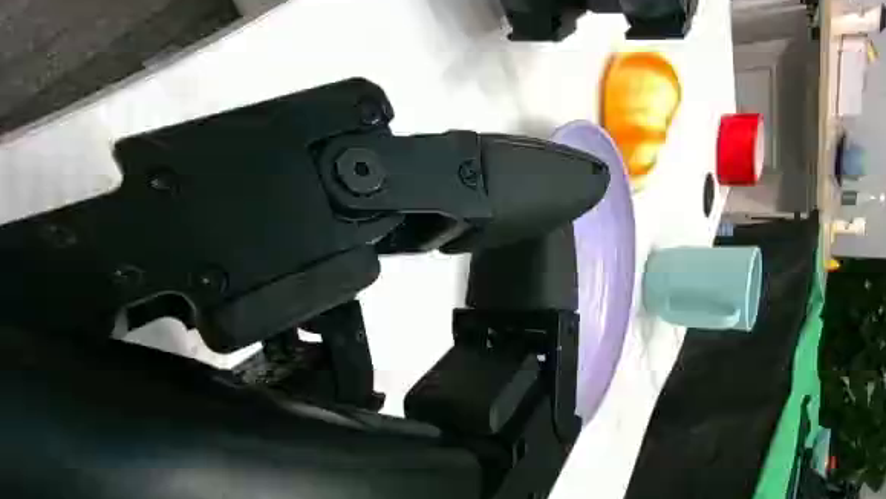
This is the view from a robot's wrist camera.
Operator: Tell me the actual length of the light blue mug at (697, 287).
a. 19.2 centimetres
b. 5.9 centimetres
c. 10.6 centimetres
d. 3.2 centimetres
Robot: c
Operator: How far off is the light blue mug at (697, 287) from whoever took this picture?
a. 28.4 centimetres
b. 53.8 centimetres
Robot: b
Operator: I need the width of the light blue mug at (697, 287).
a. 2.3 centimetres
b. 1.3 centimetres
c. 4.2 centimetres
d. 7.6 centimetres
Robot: d
